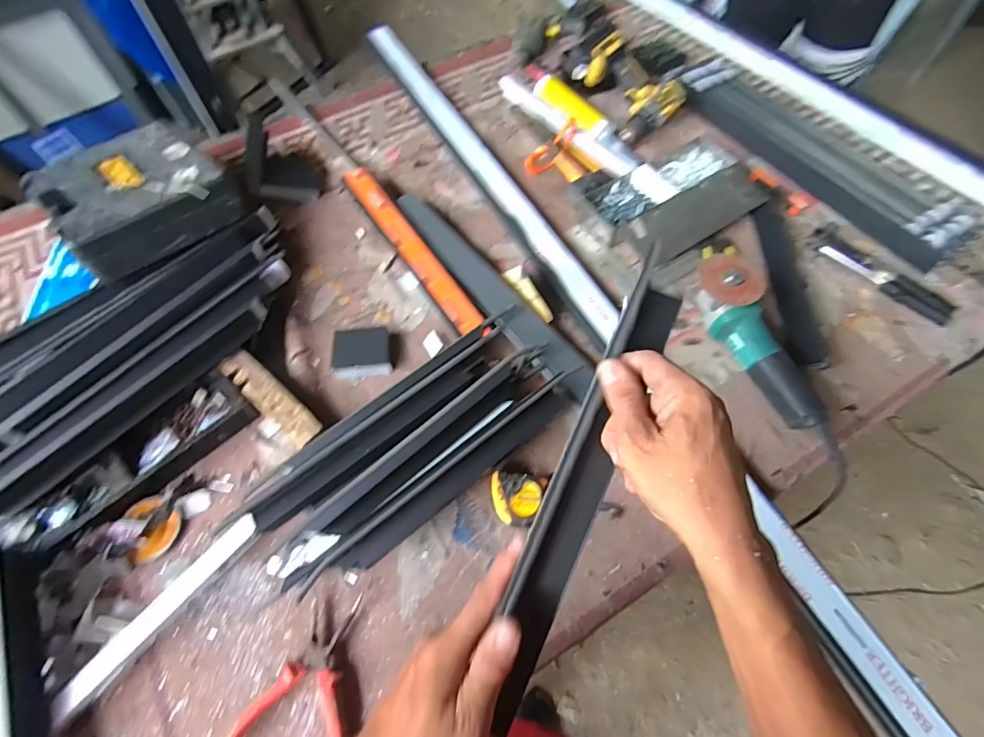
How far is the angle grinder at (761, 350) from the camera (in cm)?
72.3
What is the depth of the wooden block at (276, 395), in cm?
71.7
